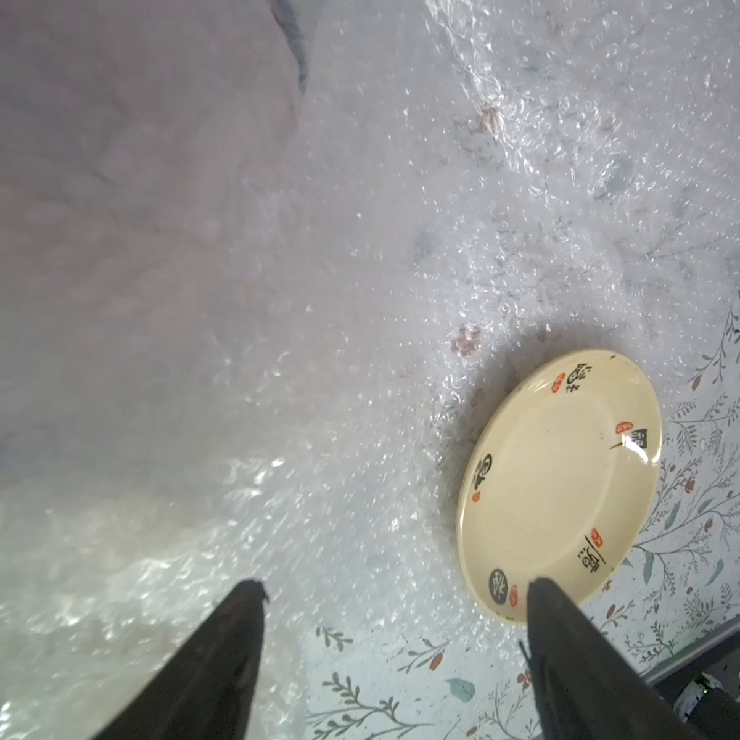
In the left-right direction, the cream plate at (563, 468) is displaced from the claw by 91 mm right.
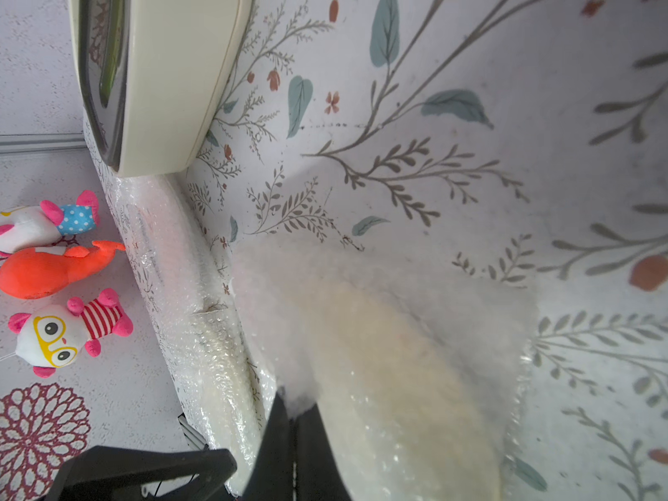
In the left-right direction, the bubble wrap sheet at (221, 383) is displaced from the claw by 81 mm left.
